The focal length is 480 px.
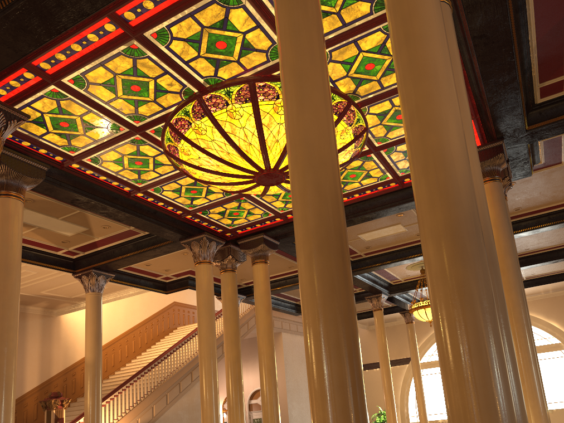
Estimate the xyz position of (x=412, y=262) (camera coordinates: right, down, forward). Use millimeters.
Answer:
(3580, 1363, 13043)

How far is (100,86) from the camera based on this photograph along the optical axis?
6186mm

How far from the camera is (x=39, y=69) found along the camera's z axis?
5.86 meters

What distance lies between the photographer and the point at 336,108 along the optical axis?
6.56 m

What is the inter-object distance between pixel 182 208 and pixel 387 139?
3990 mm

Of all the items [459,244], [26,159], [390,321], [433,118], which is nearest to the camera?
[459,244]

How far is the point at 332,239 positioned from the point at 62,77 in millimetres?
4294

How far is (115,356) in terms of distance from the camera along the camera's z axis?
17.4m

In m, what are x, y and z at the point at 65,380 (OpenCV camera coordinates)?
(-6.91, 5.42, 15.49)

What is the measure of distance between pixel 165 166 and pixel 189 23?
2.94m

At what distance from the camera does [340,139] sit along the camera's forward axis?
6.97m

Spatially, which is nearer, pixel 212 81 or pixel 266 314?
pixel 212 81

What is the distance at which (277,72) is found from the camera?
6153mm

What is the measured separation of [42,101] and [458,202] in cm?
545

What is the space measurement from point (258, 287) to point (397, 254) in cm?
469

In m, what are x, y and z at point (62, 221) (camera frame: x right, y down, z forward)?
(-4.10, 0.23, 9.56)

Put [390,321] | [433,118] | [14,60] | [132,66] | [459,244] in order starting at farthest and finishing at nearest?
1. [390,321]
2. [132,66]
3. [14,60]
4. [433,118]
5. [459,244]

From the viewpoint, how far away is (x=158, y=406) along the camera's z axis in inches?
531

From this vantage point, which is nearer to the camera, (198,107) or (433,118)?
(433,118)

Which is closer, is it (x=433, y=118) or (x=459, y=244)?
(x=459, y=244)

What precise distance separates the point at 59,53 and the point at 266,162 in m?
2.63

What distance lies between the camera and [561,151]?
8537 millimetres

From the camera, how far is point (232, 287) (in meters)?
10.4
